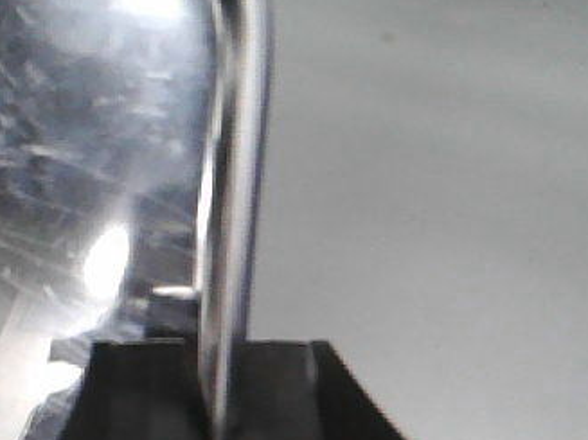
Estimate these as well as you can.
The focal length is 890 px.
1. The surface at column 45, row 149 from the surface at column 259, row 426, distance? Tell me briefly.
Best guess: 88 mm.
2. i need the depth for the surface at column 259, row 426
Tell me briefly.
Looks like 104 mm.
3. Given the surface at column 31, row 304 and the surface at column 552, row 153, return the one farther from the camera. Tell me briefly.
Farther: the surface at column 552, row 153
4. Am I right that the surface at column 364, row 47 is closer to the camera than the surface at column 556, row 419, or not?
no
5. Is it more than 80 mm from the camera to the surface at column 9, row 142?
yes
